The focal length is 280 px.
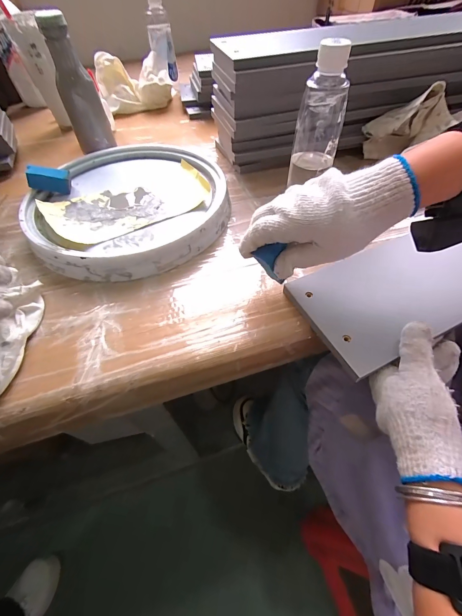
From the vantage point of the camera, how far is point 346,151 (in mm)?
527

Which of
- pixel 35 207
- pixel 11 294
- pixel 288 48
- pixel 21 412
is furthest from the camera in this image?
pixel 288 48

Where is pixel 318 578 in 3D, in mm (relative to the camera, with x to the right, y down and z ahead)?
(215, 667, 689)

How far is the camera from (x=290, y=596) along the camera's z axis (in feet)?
2.31

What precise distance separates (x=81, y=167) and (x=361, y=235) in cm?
48.6

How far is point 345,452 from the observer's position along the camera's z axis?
0.34 m

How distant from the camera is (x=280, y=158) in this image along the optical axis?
50.6cm

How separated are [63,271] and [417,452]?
41.7 centimetres

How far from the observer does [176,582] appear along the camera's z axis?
2.786ft

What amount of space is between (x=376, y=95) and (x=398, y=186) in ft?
1.28

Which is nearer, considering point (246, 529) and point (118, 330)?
point (118, 330)

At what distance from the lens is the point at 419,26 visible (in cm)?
53.5

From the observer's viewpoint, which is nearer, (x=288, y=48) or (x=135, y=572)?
(x=288, y=48)

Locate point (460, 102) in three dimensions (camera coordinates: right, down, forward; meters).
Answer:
(0.441, -0.395, 0.536)

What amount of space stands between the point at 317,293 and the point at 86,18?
1751 millimetres

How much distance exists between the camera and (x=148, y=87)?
2.253 ft

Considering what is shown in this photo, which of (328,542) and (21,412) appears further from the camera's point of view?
(328,542)

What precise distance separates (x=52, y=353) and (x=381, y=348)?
1.101 ft

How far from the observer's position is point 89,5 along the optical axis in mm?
1208

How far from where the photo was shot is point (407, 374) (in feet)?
0.80

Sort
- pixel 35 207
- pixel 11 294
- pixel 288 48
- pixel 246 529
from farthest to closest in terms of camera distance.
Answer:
1. pixel 246 529
2. pixel 288 48
3. pixel 35 207
4. pixel 11 294

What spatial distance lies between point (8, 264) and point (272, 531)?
0.90 metres

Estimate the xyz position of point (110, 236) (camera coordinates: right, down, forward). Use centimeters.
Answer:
(-16.3, -9.6, 37.7)
